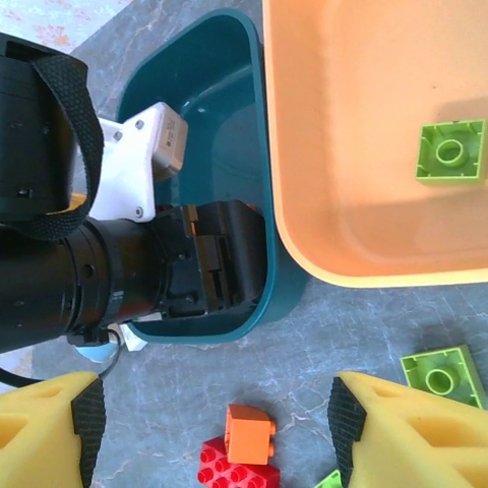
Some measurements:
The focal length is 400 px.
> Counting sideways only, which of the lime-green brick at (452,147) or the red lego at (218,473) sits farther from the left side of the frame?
the lime-green brick
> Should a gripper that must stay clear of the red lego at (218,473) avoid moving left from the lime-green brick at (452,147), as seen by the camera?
yes
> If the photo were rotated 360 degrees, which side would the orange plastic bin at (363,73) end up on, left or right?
right
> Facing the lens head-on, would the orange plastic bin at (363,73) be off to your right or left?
left
